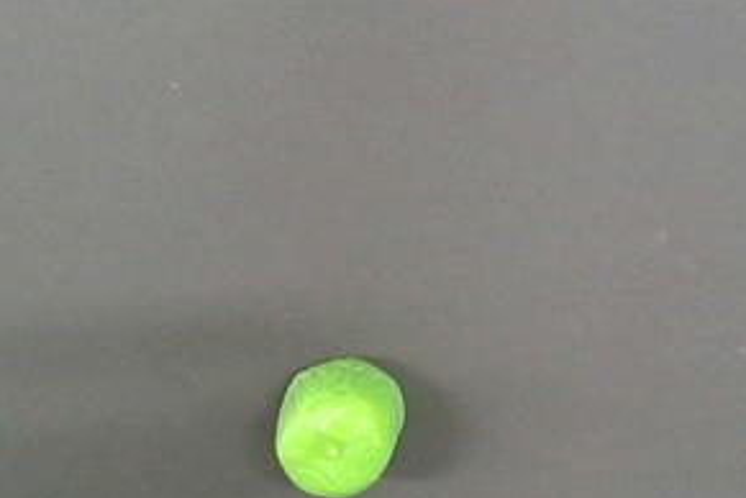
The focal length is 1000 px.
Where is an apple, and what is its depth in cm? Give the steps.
Position in the image: (339, 427)
Endpoints: (315, 497), (361, 358)
Span in pixels = sqrt((361 - 315)^2 + (497 - 358)^2) = 146 px
Actual span: about 8.3 cm
Depth = focal length * actual span / span in pixels = 1000 * 8.3 / 146 = 56.8 cm
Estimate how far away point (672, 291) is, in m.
0.59
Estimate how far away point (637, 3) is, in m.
0.55
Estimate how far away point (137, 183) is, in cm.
57.9
